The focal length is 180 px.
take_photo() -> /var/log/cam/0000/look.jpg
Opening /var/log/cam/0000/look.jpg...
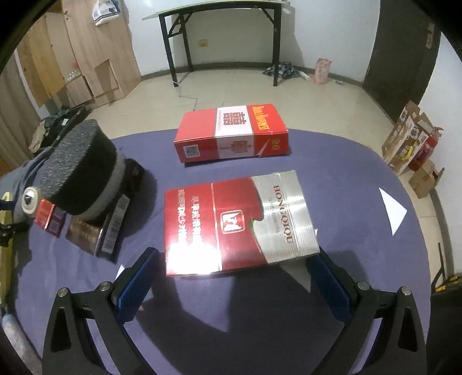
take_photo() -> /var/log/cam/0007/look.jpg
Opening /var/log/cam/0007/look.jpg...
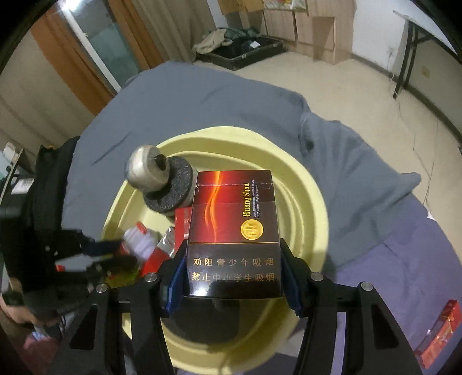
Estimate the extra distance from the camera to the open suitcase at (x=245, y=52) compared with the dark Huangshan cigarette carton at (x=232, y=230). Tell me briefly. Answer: 106.5 cm.
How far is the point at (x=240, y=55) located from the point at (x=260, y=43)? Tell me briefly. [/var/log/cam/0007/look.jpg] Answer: Looks like 30.5 cm.
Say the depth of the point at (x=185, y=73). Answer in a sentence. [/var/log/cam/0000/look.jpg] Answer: It's about 152.6 cm away.
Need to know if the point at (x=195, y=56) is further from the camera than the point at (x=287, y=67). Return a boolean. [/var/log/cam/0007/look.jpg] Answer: True
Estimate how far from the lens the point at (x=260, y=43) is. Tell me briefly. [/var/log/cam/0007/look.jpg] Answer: 119.1 cm.
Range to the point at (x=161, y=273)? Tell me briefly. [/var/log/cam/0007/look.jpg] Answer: Maybe 7.8 cm.
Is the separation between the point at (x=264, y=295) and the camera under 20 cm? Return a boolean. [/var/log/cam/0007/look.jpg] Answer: True
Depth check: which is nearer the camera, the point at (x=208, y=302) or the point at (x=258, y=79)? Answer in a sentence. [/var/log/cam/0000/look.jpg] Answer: The nearer one is the point at (x=208, y=302).
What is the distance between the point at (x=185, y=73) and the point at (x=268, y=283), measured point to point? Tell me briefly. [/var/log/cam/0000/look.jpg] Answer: 202.6 cm or so.
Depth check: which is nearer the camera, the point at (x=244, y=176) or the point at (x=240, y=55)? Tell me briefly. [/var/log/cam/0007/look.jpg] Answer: Closer: the point at (x=244, y=176)
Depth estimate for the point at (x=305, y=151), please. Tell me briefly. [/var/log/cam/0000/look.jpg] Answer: 18.1 cm.
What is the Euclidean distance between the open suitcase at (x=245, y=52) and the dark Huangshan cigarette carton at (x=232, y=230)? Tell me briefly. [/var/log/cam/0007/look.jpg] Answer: ~165.5 cm
